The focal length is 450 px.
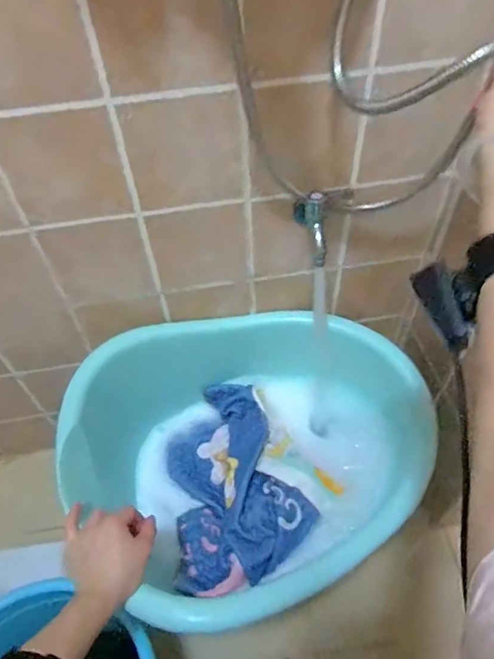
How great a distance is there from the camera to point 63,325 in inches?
30.66

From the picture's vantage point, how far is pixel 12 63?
1.551ft

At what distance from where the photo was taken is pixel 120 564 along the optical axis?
1.606ft

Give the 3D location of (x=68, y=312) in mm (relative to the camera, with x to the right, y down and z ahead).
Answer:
(-300, -29, 759)

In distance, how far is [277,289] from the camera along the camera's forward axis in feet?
2.736

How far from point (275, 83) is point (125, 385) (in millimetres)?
512

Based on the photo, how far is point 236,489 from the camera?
0.751 meters

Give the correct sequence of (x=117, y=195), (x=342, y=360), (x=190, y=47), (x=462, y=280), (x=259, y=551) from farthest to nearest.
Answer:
(x=342, y=360)
(x=259, y=551)
(x=117, y=195)
(x=190, y=47)
(x=462, y=280)

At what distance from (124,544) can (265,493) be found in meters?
0.286

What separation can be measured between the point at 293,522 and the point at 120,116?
2.026ft

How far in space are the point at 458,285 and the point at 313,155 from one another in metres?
0.329

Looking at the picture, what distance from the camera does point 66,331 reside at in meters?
0.789

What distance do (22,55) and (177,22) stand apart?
0.162 meters

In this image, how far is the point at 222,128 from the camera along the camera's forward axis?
0.552 meters

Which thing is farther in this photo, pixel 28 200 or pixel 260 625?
pixel 260 625

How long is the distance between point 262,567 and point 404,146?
0.644 m

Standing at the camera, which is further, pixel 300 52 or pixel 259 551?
pixel 259 551

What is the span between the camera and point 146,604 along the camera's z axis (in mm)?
535

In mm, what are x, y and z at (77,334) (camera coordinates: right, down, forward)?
(-301, 10, 800)

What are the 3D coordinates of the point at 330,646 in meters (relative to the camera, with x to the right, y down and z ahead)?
(0.144, 0.547, 0.762)

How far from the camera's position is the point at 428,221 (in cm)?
74.7

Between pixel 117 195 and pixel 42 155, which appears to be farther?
pixel 117 195

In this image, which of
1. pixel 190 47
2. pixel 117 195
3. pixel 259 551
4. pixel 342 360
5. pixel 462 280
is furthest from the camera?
pixel 342 360
